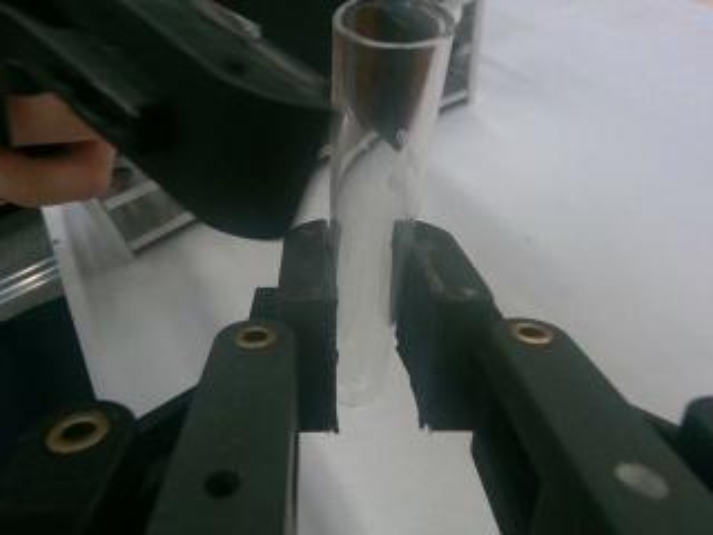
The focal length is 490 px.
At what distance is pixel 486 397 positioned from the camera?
0.077 metres

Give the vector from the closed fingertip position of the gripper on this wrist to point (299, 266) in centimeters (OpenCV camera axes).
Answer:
(-1.2, -0.7, -2.7)

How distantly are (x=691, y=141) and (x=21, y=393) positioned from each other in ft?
1.293

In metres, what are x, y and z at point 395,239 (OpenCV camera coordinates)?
(0.006, -0.005, 0.081)

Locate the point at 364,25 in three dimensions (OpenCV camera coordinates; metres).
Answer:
(0.001, -0.037, 0.073)

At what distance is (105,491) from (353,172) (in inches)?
2.02

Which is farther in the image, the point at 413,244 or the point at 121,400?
the point at 121,400

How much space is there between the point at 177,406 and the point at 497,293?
0.182 metres

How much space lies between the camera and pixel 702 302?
0.214 meters

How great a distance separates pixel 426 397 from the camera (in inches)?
3.26

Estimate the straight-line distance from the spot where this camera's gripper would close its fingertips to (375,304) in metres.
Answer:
0.022

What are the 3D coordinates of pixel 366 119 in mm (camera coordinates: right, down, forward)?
(1, -20, 67)

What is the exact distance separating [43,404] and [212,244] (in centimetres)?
12.0

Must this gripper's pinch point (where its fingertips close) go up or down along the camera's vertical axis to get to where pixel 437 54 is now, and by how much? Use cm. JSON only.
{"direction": "up", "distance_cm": 3.5}

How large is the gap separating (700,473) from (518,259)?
0.602 feet

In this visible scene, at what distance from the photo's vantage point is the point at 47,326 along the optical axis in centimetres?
28.3

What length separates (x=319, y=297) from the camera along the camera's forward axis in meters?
0.076

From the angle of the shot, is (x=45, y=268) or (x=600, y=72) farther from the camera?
(x=45, y=268)

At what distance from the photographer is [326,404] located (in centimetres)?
8.0

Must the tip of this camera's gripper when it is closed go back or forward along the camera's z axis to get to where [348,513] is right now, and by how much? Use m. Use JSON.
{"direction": "forward", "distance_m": 0.057}

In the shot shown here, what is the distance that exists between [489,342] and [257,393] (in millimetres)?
36

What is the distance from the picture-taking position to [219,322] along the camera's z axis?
0.751 feet

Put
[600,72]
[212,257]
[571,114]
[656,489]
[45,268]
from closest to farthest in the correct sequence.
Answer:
1. [656,489]
2. [212,257]
3. [571,114]
4. [600,72]
5. [45,268]

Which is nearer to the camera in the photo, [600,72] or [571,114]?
[571,114]

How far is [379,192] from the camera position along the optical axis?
74mm

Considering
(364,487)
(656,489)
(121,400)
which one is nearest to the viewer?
(656,489)

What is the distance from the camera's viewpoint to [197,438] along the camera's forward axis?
5.3 cm
